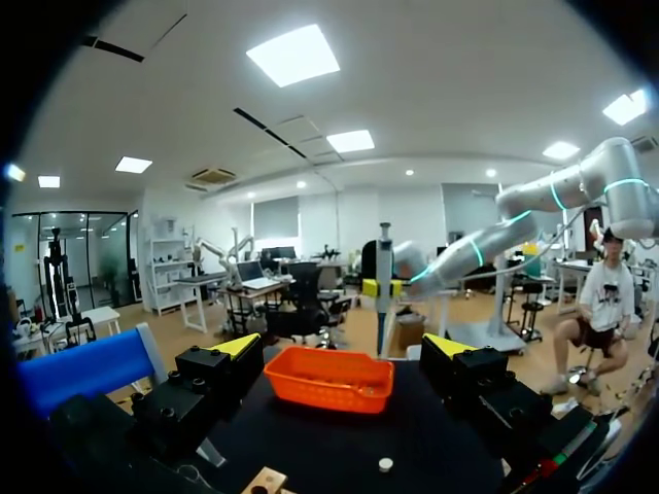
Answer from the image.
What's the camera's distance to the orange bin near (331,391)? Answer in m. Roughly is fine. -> Measured from the camera, the orange bin near (331,391) is 0.4 metres away.
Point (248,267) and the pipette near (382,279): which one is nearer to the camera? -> Of the two, point (248,267) and the pipette near (382,279), the one nearest the camera is the pipette near (382,279).
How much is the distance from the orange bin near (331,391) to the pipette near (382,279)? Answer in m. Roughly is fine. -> The straight-line distance between the orange bin near (331,391) and the pipette near (382,279) is 0.3 metres.
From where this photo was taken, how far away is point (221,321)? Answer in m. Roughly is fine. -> The depth at point (221,321) is 3.0 metres.
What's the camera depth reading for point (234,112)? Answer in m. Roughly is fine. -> In camera coordinates, point (234,112) has a depth of 1.8 metres.
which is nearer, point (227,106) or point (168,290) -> When point (227,106) and point (168,290) are compared by distance to the camera, the closer is point (227,106).
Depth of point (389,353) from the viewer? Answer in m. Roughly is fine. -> The image puts point (389,353) at a depth of 2.0 metres.
